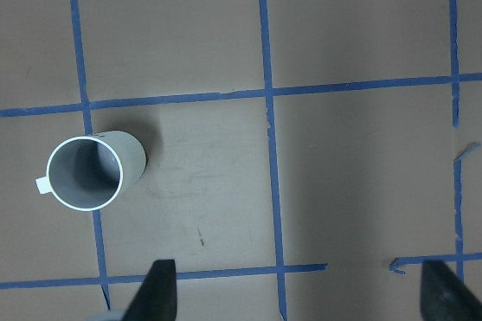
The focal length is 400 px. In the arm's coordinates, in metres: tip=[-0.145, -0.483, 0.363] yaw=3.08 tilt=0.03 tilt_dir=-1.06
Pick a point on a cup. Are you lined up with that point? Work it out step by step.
Cup: pixel (87, 171)
Spot straight below the gripper: (279, 147)
Error right in the image ≈ -0.245 m
Error up in the image ≈ -0.027 m
Image right, in the arm's axes = (cos(yaw), sin(yaw)) = (cos(3.08), sin(3.08)) = (-0.998, 0.062)
Image up, in the arm's axes = (-sin(yaw), cos(yaw)) = (-0.062, -0.998)
Move = error right · image right + error up · image up = -0.245 · (-0.998, 0.062) + (-0.027) · (-0.062, -0.998) = (0.246, 0.012) m
Target = tip + move = (-0.145, -0.483) + (0.246, 0.012) = (0.101, -0.471) m
Distance to move = √(0.246² + 0.012²) = 0.246 m
Lined up (within 0.02 m)? 0.246 ≥ 0.02, so no
